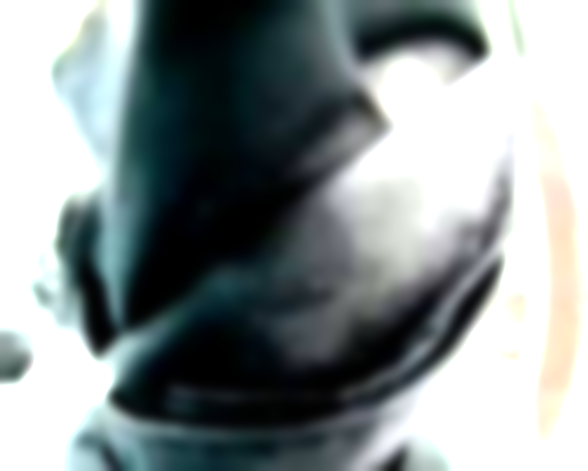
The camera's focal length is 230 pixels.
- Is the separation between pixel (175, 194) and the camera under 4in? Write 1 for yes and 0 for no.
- 1
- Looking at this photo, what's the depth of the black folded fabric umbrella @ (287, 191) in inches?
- 3in.
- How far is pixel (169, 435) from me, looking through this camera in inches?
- 2in.
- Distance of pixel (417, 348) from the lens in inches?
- 3in.
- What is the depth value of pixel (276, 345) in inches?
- 3in.
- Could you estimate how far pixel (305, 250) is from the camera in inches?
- 3in.
